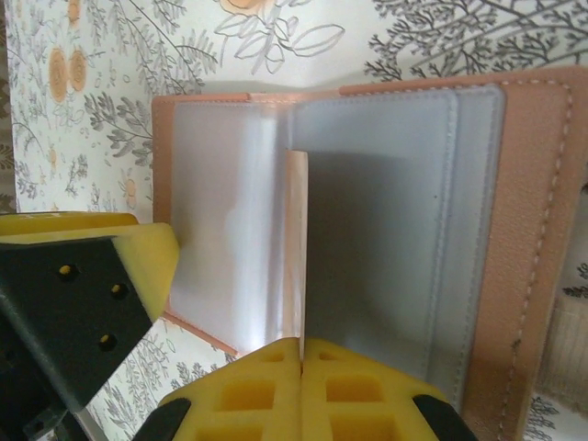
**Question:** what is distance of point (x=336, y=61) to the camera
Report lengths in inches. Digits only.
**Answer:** 4.4

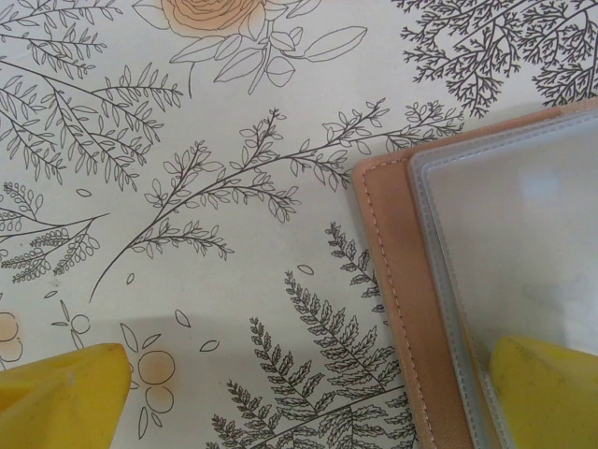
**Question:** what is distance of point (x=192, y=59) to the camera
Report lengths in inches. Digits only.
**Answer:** 4.7

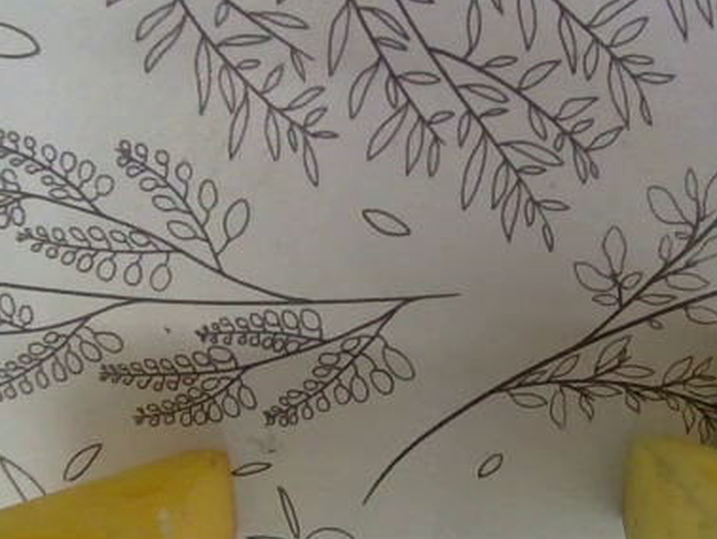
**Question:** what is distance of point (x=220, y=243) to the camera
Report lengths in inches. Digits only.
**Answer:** 3.5

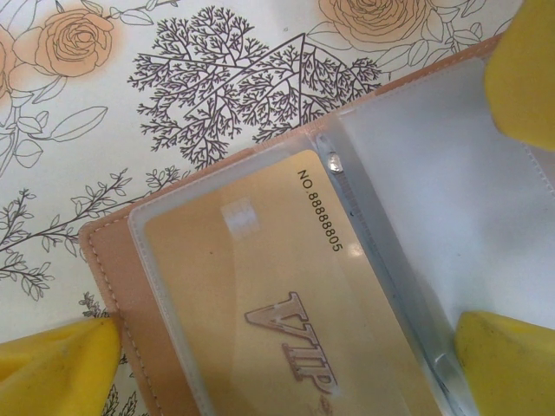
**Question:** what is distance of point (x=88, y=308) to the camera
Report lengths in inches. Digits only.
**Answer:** 4.0

